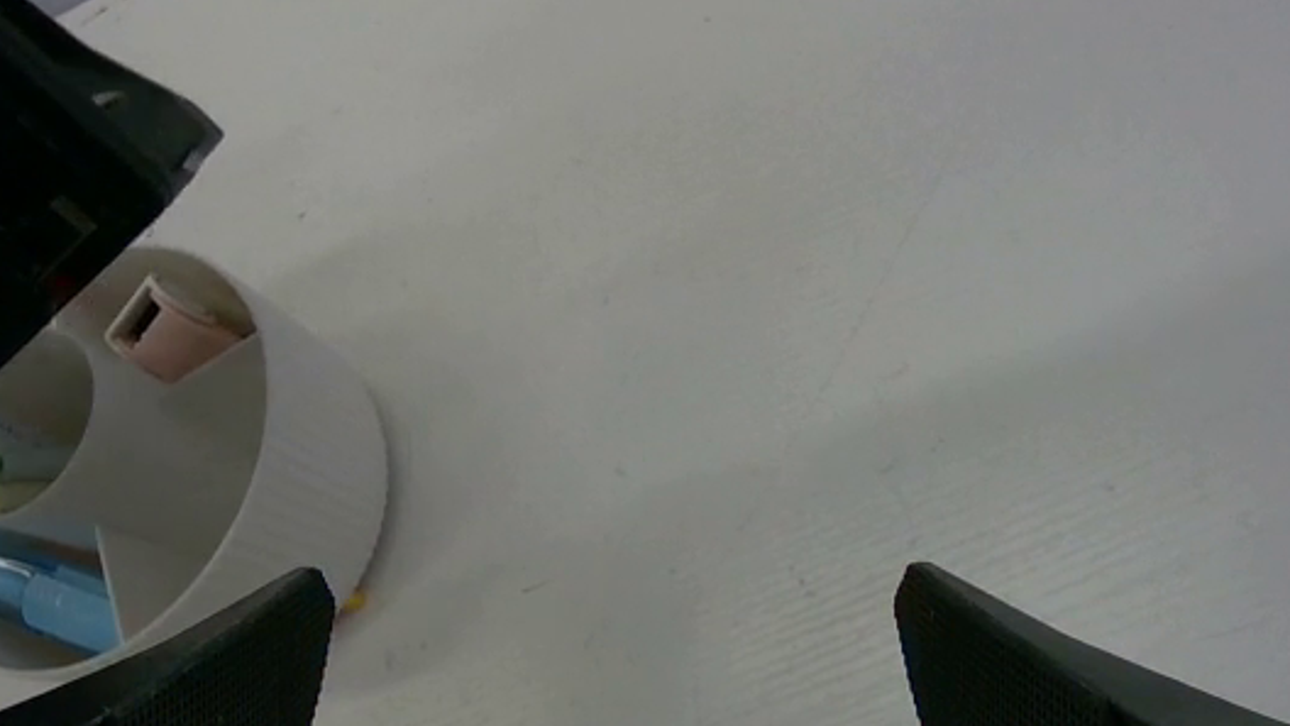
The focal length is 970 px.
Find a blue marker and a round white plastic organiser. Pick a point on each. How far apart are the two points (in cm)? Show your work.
Blue marker: at (57, 600), depth ≈ 31.1 cm
Round white plastic organiser: at (189, 502), depth ≈ 32.2 cm
Offset across the image ≈ 5.0 cm
Depth offset = 32.2 − 31.1 = 1.1 cm
Total distance = √(offset across the image² + depth offset²) = √(5.0² + 1.1²) = 5.1 cm
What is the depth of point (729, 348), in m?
0.358
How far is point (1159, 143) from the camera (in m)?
0.332
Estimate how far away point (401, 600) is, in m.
0.366
